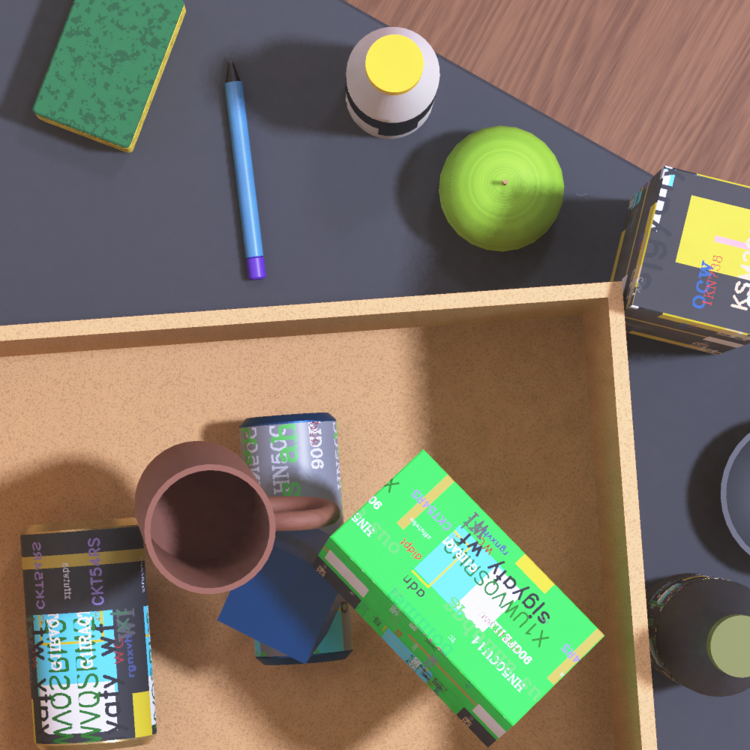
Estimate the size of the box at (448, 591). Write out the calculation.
Physical size ~ 13.0 cm
Edges: (364, 505), (546, 692)
Size in pixels = sqrt((546 - 364)**2 + (692 - 505)**2) = 261 px
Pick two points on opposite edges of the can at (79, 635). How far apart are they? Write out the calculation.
Physical size ~ 6.5 cm
Edges: (28, 639), (149, 631)
Size in pixels = sqrt((149 - 28)**2 + (639 - 631)**2) = 121 px
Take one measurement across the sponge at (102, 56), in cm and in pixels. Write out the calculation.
Physical size ~ 5.9 cm
Edges: (58, 39), (160, 78)
Size in pixels = sqrt((160 - 58)**2 + (78 - 39)**2) = 109 px
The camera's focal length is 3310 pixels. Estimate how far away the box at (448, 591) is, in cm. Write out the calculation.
Distance from the camera = focal length * physical size / size in pixels = 3310 * 13.0 / 261 = 164.9 cm
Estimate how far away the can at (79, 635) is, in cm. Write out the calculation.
Distance from the camera = focal length * physical size / size in pixels = 3310 * 6.5 / 121 = 177.8 cm
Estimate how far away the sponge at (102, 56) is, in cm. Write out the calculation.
Distance from the camera = focal length * physical size / size in pixels = 3310 * 5.9 / 109 = 179.2 cm
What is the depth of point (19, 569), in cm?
182.2
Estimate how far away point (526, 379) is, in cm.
183.0
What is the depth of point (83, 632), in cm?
175.5
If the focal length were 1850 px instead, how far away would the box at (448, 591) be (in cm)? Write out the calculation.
Distance from the camera = focal length * physical size / size in pixels = 1850 * 13.0 / 261 = 92.1 cm
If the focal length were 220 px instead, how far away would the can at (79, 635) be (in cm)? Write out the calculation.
Distance from the camera = focal length * physical size / size in pixels = 220 * 6.5 / 121 = 11.8 cm
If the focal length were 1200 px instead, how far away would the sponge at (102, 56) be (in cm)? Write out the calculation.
Distance from the camera = focal length * physical size / size in pixels = 1200 * 5.9 / 109 = 65.0 cm
